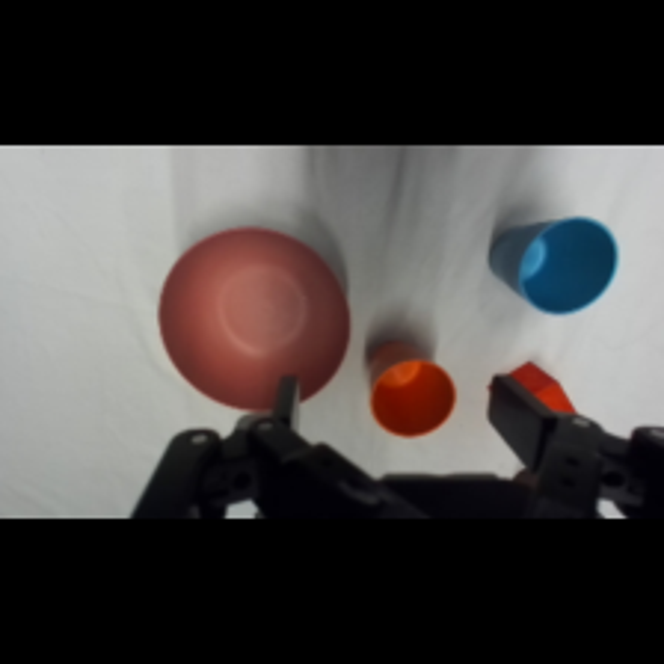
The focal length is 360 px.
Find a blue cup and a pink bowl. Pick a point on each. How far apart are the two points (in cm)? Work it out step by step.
Blue cup: at (555, 265), depth ~ 35.1 cm
Pink bowl: at (256, 315), depth ~ 38.0 cm
Difference in the image plane ~ 30.3 cm
Depth difference = 38.0 - 35.1 = 2.9 cm
Distance = sqrt(difference in the image plane**2 + depth difference**2) = sqrt(30.3**2 + 2.9**2) = 30.4 cm
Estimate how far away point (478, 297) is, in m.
0.381
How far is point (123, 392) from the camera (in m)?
0.409
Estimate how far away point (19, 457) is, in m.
0.434
